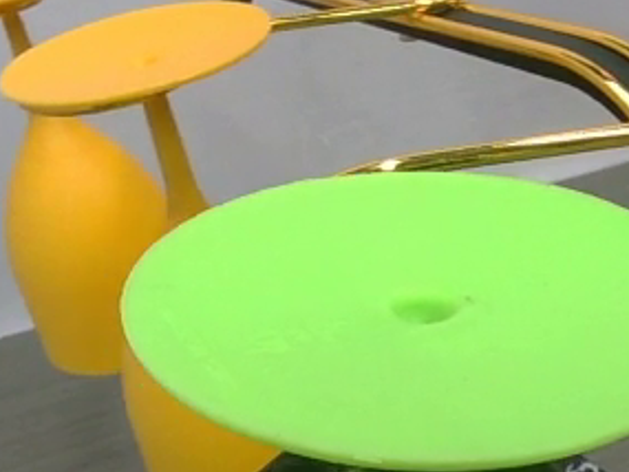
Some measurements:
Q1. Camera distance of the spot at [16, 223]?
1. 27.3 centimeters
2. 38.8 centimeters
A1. 2. 38.8 centimeters

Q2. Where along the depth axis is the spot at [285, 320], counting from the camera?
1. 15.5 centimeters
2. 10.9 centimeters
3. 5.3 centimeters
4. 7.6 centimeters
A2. 2. 10.9 centimeters

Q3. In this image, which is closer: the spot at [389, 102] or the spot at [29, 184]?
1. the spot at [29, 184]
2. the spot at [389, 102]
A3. 1. the spot at [29, 184]

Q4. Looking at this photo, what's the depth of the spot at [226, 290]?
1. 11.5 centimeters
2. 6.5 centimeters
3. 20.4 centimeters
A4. 1. 11.5 centimeters

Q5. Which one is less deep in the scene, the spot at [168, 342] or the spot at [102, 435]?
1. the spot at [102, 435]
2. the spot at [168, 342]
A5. 2. the spot at [168, 342]

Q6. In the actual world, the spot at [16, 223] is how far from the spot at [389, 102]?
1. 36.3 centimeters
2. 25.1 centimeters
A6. 1. 36.3 centimeters

